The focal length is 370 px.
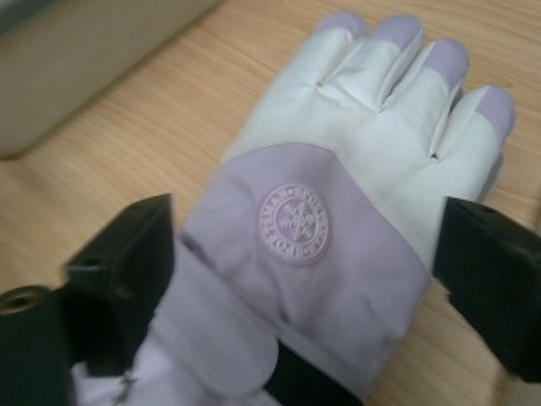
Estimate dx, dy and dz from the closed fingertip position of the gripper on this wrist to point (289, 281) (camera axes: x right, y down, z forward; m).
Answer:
(-0.002, 0.020, 0.013)

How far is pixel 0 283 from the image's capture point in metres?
0.215

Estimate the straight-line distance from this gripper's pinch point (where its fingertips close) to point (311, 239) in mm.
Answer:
19

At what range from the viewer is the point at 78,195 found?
0.241 meters

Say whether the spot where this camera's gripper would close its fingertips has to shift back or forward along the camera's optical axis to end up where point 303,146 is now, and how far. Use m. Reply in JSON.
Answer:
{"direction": "forward", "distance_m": 0.030}

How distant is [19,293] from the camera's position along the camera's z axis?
0.063 meters

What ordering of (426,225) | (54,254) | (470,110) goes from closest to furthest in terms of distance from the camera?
(426,225), (470,110), (54,254)

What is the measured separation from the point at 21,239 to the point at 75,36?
0.138 m

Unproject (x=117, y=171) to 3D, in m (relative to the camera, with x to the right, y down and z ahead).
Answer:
(-0.103, -0.021, 0.247)

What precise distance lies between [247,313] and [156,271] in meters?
0.045

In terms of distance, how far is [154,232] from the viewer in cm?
8.4

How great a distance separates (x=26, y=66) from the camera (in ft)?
0.756

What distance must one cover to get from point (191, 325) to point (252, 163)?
0.209 ft

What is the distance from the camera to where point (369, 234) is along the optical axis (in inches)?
5.26

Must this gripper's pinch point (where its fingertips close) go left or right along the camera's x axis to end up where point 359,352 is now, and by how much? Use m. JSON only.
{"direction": "right", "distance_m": 0.021}

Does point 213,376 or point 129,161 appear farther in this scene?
point 129,161

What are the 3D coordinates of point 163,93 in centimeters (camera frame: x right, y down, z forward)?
(-8.2, -8.3, 27.9)

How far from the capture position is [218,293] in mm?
124

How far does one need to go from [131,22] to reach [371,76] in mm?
199

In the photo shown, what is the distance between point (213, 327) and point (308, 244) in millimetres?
42

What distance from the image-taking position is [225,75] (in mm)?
281

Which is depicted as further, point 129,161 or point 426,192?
point 129,161

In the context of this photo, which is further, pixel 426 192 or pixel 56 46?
pixel 56 46

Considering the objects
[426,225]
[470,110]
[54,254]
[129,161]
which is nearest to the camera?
[426,225]

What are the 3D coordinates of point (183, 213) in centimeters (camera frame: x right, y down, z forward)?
(-5.3, 0.7, 22.3)

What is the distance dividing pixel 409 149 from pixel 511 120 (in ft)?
0.179

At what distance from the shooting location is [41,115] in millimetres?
257
